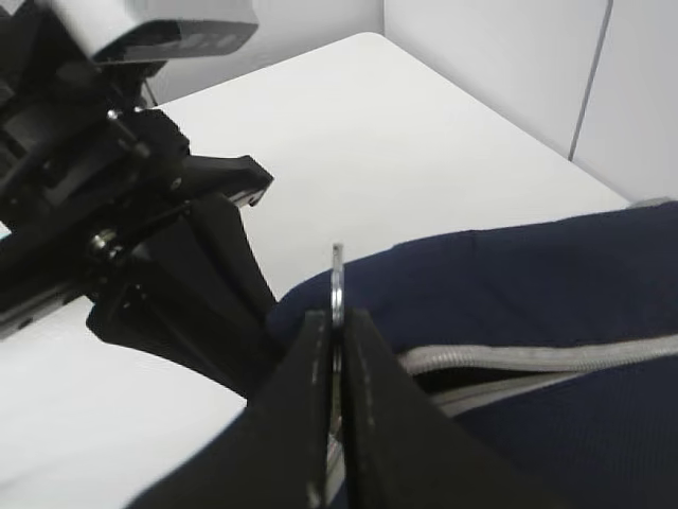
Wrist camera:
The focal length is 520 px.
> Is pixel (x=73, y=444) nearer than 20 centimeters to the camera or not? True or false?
false
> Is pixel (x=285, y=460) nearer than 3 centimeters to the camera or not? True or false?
false
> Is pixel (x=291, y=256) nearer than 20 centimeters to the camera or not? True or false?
false
